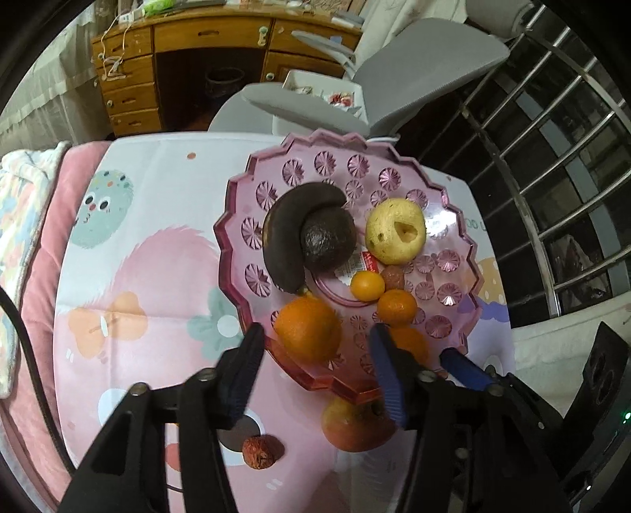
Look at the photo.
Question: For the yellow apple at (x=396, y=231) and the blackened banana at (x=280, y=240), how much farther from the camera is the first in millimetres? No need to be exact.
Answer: 36

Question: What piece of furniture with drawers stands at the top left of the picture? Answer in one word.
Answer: Desk

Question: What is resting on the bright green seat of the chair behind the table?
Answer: The chair is grey, not bright green, and a white box with small items in it is resting there.

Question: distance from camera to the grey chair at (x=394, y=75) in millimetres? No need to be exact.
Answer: 428

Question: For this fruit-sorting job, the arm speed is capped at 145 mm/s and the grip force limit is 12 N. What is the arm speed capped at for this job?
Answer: The arm speed is capped at 145 mm/s.

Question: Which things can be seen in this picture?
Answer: There is a pink scalloped plate holding a dark banana, an avocado, a yellow fruit and orange citrus fruits, plus a reddish fruit and a wrinkled brown item on the table, a grey chair, a wooden desk, a metal rack and black gripper parts.

